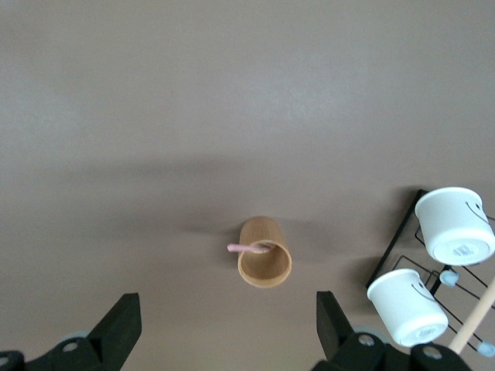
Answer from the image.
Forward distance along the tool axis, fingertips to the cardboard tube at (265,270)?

approximately 33 cm

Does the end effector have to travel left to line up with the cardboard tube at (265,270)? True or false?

false

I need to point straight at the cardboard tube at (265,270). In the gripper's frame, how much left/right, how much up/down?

4 cm right / 12 cm down

